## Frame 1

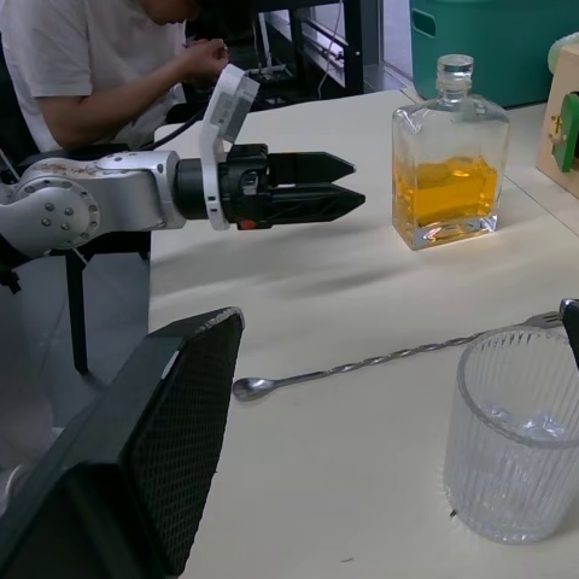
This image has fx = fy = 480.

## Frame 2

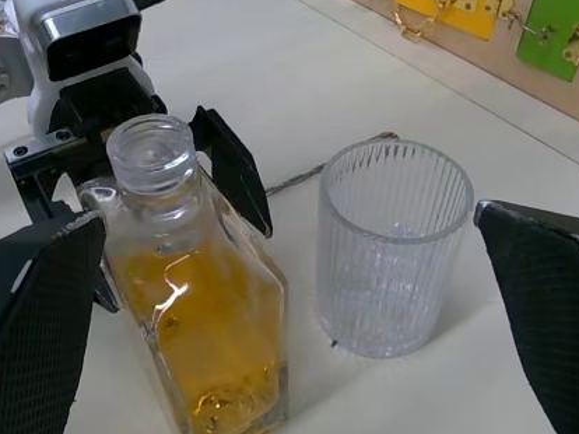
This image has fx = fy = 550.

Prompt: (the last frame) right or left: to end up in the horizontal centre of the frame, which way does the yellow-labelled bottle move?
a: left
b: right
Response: b: right

